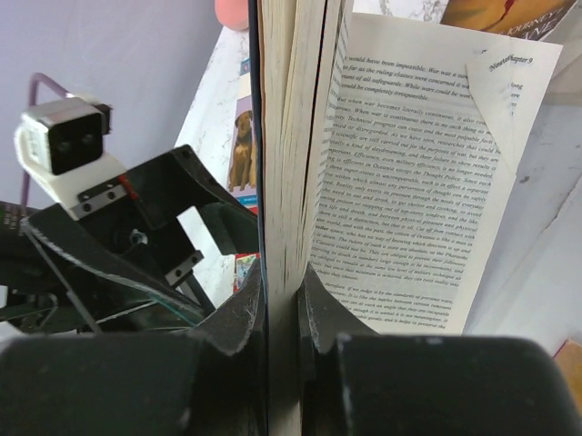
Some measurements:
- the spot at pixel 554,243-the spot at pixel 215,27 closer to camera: the spot at pixel 554,243
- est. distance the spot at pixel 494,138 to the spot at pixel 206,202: 21.1 centimetres
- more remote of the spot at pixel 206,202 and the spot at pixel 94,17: the spot at pixel 94,17
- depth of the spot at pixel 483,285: 26.9 centimetres
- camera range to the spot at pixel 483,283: 26.9 centimetres
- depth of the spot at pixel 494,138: 22.2 centimetres
